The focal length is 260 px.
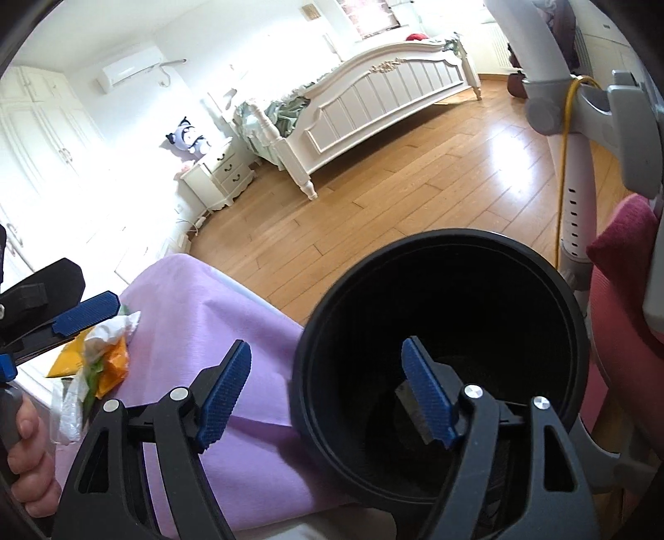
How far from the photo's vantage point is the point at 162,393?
0.459 ft

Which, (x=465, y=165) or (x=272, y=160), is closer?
(x=465, y=165)

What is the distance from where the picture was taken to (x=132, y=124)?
1774 mm

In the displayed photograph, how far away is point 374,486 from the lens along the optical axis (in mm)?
144

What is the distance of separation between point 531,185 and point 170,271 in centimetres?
122.9

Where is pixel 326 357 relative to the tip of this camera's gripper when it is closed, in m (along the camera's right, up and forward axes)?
(0.000, -0.050, 0.139)

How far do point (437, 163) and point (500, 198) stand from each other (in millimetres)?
476

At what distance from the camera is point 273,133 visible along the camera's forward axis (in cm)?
124.6

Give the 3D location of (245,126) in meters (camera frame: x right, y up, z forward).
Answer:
(-0.830, 1.566, 2.221)

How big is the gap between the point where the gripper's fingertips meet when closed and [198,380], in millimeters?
68

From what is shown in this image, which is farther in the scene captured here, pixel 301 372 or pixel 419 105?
pixel 419 105

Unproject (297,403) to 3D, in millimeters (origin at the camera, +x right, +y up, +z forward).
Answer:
(-25, -114, 210)

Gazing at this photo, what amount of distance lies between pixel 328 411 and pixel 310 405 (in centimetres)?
3.6

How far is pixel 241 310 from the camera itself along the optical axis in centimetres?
24.3

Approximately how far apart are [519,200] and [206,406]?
110.6 centimetres

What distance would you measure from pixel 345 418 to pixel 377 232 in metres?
0.873

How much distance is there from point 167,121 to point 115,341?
312.5cm

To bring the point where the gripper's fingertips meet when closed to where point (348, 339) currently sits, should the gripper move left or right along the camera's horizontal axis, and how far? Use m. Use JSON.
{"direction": "right", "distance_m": 0.026}

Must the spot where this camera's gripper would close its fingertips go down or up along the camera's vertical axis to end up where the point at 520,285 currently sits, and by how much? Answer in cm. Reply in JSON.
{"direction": "up", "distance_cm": 2.7}

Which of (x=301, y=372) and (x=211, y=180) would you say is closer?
(x=301, y=372)

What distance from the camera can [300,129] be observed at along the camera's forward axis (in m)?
1.309

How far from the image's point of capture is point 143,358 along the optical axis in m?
0.192

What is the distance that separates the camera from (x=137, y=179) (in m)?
1.851

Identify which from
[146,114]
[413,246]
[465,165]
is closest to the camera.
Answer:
[413,246]

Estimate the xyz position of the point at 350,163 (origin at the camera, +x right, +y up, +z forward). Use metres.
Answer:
(0.174, 0.790, 1.654)

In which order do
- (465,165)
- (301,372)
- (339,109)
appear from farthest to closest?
(339,109)
(465,165)
(301,372)

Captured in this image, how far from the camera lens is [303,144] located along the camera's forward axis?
4.483 ft
